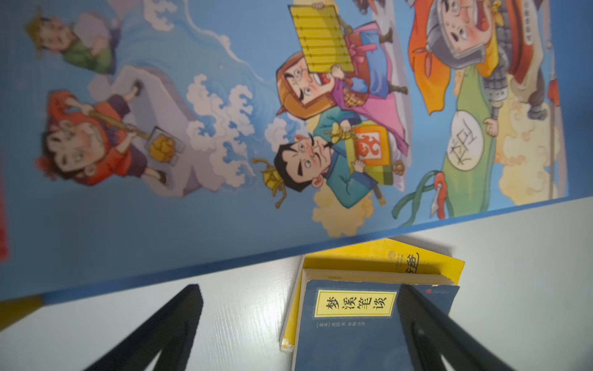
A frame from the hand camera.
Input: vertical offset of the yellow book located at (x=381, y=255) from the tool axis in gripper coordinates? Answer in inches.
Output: 4.1 down
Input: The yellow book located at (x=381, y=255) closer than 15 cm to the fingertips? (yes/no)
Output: no
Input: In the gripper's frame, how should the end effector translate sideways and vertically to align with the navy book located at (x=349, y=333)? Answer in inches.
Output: 2.3 right, then 6.4 down
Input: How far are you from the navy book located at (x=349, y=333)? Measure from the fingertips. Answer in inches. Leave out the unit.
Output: 7.3
